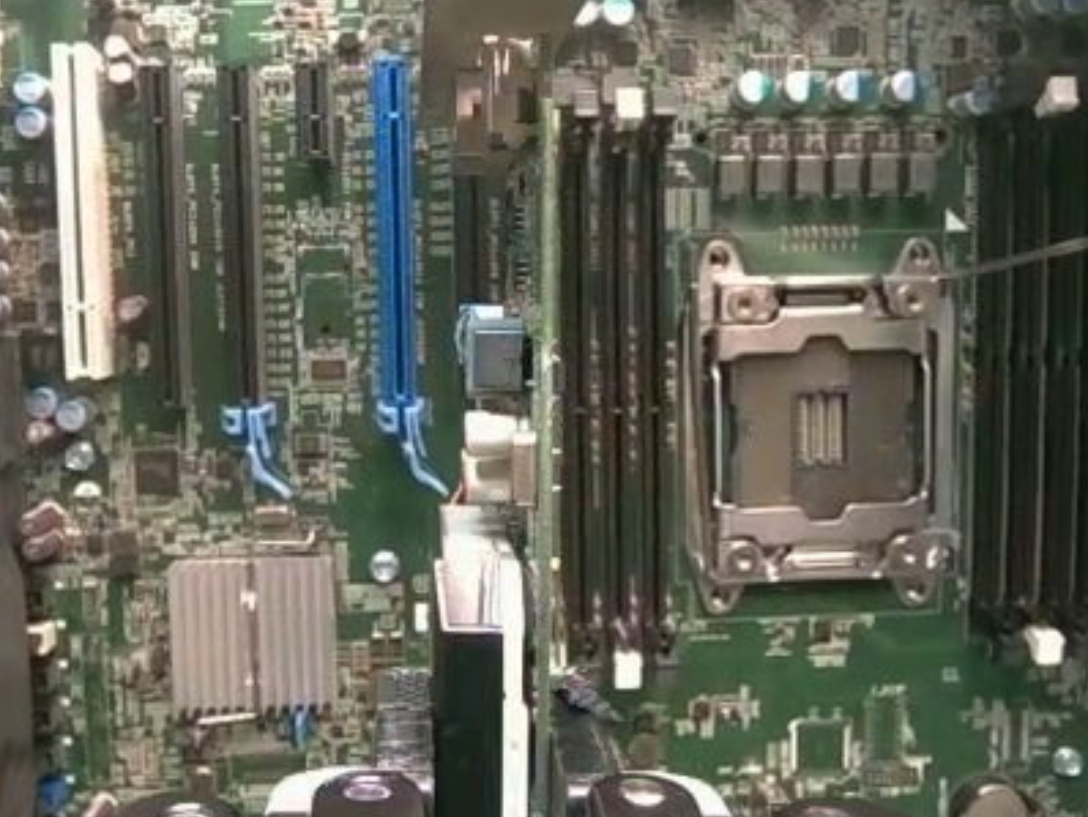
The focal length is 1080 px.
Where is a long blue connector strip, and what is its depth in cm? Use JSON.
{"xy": [389, 228], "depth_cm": 28.3}
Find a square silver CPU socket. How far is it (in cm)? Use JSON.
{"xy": [826, 422], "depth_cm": 29.6}
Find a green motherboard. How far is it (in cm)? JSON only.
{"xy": [848, 719], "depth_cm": 30.5}
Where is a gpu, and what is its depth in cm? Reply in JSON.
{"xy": [466, 801], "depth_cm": 12.0}
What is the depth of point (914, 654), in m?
0.304
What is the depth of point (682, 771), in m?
0.305
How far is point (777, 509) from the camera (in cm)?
29.5
